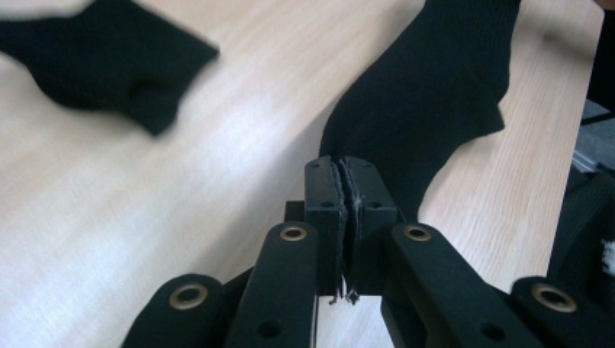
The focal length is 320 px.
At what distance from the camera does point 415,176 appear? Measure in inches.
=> Approx. 7.0 in.
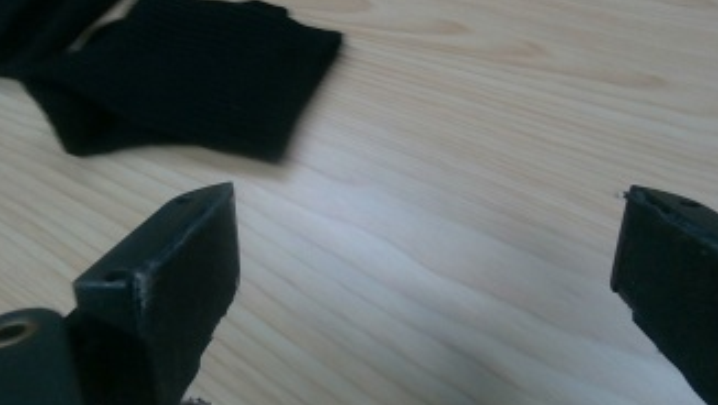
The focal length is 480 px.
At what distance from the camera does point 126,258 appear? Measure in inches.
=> Approx. 2.7 in.
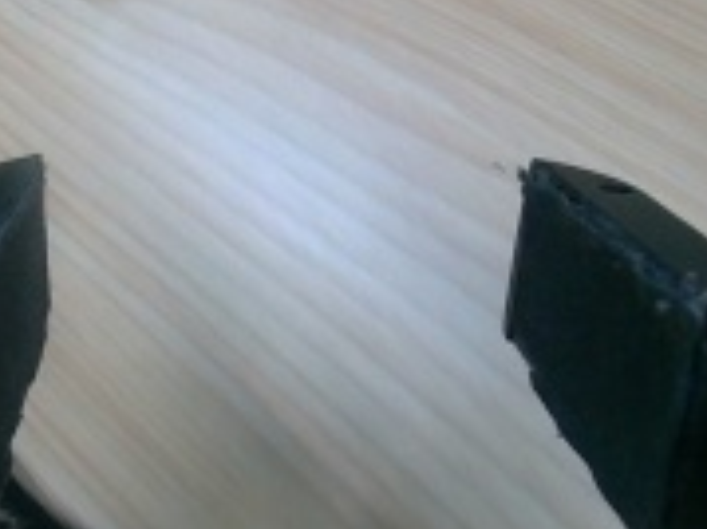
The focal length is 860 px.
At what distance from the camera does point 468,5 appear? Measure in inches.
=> Approx. 7.9 in.
